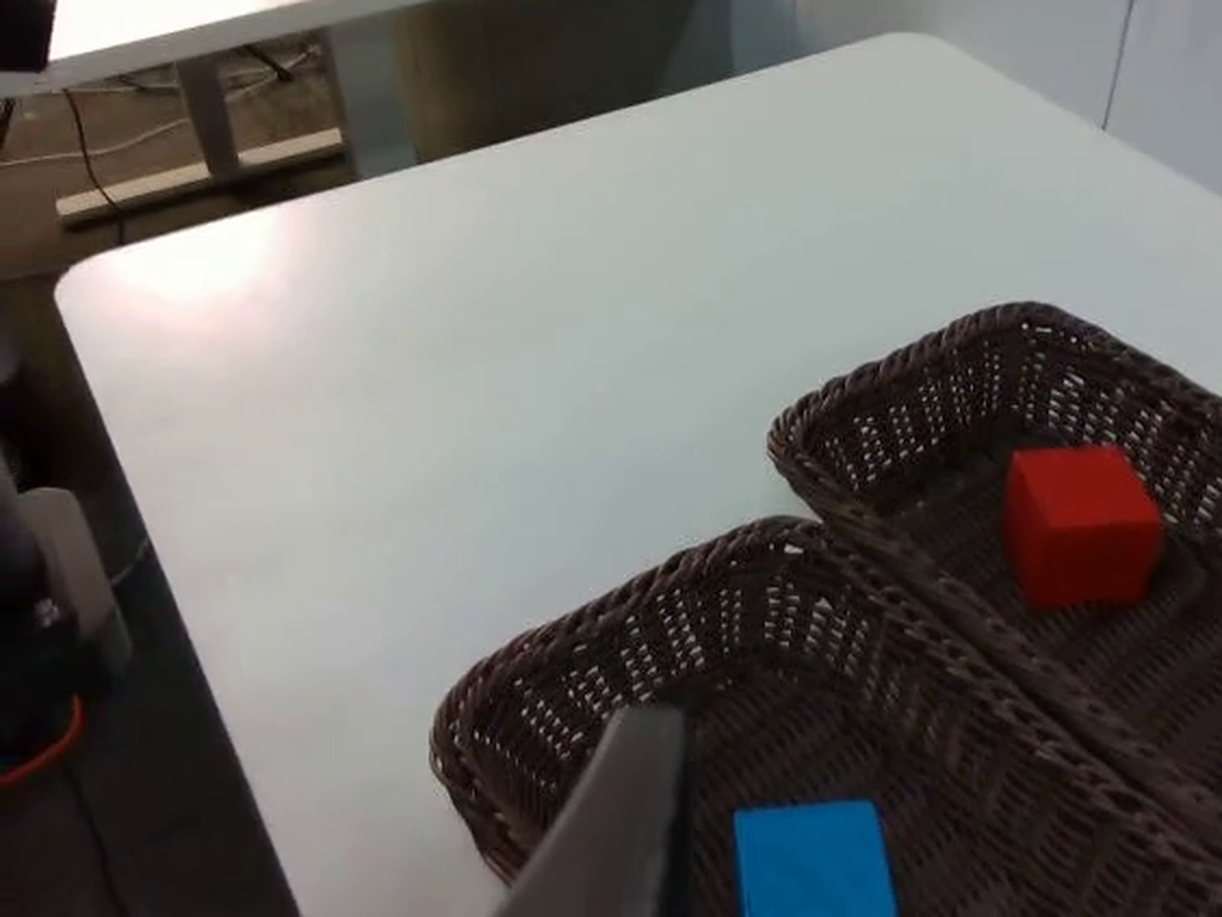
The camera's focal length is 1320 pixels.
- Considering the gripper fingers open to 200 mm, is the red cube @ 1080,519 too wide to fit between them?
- no
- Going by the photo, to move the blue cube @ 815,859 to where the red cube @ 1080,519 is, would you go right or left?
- right
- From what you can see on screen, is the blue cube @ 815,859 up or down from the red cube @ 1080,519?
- down
